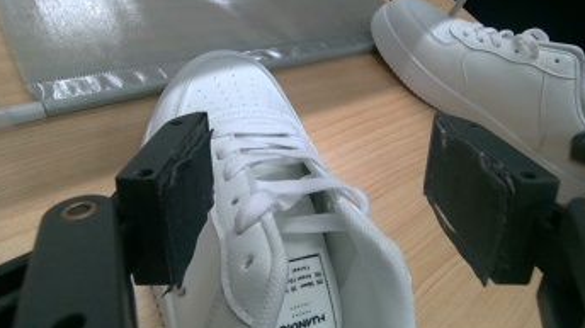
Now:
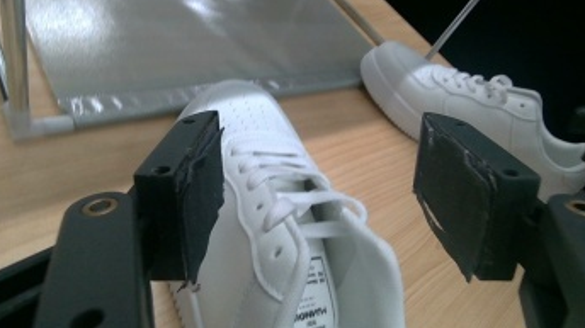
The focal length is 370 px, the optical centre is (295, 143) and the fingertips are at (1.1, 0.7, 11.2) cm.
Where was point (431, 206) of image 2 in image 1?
[442, 208]
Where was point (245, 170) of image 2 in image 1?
[223, 156]
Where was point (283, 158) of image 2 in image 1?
[271, 140]
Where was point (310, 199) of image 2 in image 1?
[300, 188]
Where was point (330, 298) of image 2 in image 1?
[330, 301]
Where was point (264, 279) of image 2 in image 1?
[231, 295]
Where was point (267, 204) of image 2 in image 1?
[243, 199]
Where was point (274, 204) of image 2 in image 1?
[250, 199]
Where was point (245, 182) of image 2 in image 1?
[222, 171]
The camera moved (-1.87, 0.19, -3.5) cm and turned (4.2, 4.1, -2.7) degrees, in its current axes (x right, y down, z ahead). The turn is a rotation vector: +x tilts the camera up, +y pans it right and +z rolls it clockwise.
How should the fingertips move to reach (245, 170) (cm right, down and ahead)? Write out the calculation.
Same point in image 1: (223, 156)
Lens distortion: small
Without the rotation = (223, 156) rotated by (-4.2, -4.1, 2.7) degrees = (193, 180)
Disparity in x = 193 - 245 = -52 px
Pixels from centre = 193 - 295 = -102 px
Depth = (focal length · move right - pixels from centre · move ahead) / disparity = (370 · (-1.87) - (-102) · (-3.5)) / (-52) = (-691.9 - 357) / (-52) = -1048.9 / (-52) = 20.2 cm
Right of the camera = (x - centre x) · depth / focal length = (245 - 295) · 20.2 / 370 = -2.7 cm
Down from the camera = (y - centre y) · depth / focal length = (170 - 143) · 20.2 / 370 = 1.5 cm
From the fingertips = (right, down, depth) - fingertips = (-2.7, 1.5, 20.2) - (1.1, 0.7, 11.2) = (-3.8, 0.8, 9.0) cm
If I closed now, would that point be between the fingertips? no
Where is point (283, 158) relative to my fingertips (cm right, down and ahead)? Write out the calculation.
Same point in image 1: (271, 140)
Lens distortion: small
Without the rotation = (271, 140) rotated by (-4.2, -4.1, 2.7) degrees = (244, 165)
Disparity in x = 244 - 283 = -39 px
Pixels from centre = 244 - 295 = -51 px
Depth = (focal length · move right - pixels from centre · move ahead) / disparity = (370 · (-1.87) - (-51) · (-3.5)) / (-39) = (-691.9 - 178.5) / (-39) = -870.4 / (-39) = 22.3 cm
Right of the camera = (x - centre x) · depth / focal length = (283 - 295) · 22.3 / 370 = -0.7 cm
Down from the camera = (y - centre y) · depth / focal length = (158 - 143) · 22.3 / 370 = 0.9 cm
From the fingertips = (right, down, depth) - fingertips = (-0.7, 0.9, 22.3) - (1.1, 0.7, 11.2) = (-1.8, 0.2, 11.1) cm
If I closed now, would that point be between the fingertips? no
